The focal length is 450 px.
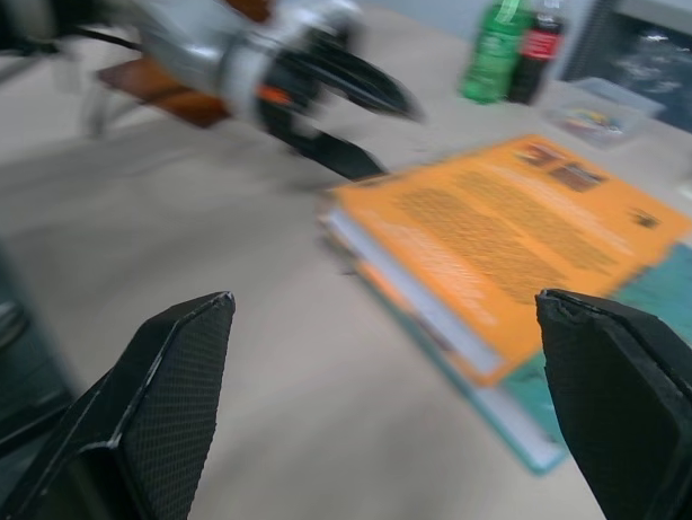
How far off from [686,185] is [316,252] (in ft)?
1.360

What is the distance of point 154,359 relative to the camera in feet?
0.220

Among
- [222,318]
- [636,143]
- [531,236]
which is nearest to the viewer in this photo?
[222,318]

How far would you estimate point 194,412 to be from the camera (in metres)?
0.076

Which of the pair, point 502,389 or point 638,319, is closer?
point 638,319

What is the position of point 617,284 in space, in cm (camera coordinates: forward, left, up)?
(27.0, -16.6, -1.5)

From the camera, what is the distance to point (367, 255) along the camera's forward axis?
0.928ft

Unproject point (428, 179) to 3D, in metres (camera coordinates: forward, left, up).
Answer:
(0.328, -0.061, 0.059)

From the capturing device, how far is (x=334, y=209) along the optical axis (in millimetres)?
297

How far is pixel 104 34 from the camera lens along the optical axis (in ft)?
0.988

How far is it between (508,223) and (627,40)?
0.770 metres

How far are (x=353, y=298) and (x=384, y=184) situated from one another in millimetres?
83

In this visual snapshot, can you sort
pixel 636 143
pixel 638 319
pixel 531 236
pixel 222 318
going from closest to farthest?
pixel 638 319, pixel 222 318, pixel 531 236, pixel 636 143

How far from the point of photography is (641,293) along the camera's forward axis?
31.5 cm

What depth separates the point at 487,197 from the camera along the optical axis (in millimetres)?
320

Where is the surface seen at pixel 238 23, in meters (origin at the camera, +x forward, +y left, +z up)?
(0.299, 0.073, 0.161)

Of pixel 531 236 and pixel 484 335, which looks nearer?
pixel 484 335

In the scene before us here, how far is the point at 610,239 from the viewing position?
0.301 meters

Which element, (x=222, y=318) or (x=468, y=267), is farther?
(x=468, y=267)

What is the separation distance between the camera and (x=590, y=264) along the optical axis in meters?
0.279

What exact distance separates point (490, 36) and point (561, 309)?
528 mm

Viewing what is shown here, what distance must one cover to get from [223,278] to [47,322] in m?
0.106

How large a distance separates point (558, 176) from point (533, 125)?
21.6 centimetres
